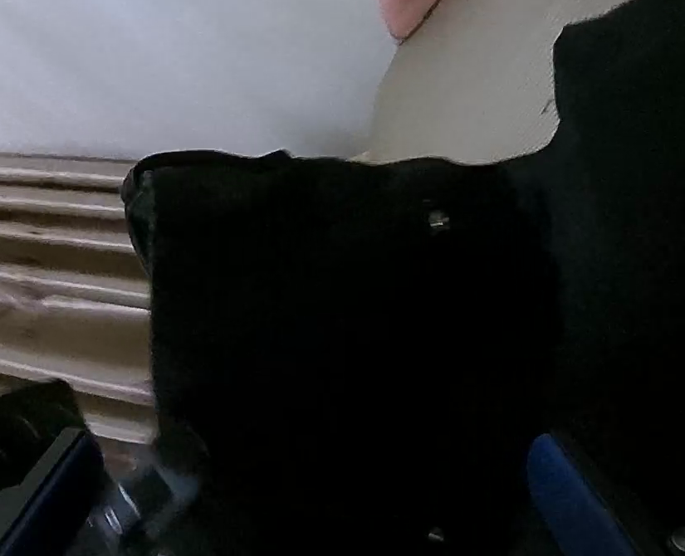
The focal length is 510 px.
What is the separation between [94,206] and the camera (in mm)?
1117

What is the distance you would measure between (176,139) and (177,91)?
0.661 ft

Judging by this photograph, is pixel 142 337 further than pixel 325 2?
Yes

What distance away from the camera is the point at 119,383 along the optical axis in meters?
1.08

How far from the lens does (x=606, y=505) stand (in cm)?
7.6

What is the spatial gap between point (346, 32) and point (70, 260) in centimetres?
83.4

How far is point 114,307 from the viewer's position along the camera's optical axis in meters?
1.14

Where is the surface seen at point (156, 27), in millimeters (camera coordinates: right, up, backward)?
(-318, 438, -763)

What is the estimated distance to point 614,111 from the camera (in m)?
0.15

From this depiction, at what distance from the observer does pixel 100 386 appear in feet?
3.50

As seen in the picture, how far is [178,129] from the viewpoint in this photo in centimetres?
108.9

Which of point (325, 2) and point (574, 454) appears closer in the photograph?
point (574, 454)

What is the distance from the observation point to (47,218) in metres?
1.11

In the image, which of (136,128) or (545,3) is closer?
(545,3)

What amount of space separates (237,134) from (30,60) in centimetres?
49.8

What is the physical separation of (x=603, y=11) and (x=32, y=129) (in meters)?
1.29

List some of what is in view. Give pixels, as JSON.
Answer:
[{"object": "lifted waistband", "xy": [343, 319]}]

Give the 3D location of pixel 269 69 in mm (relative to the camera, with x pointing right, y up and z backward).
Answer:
(-132, 388, -879)
